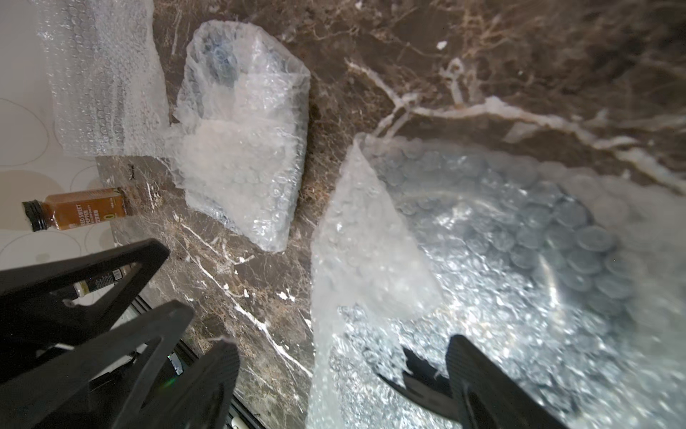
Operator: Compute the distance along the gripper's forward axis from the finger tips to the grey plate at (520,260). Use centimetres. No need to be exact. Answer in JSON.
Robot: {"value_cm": 3}
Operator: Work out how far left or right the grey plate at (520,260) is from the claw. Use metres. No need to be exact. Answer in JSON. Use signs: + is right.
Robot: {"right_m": 0.08}
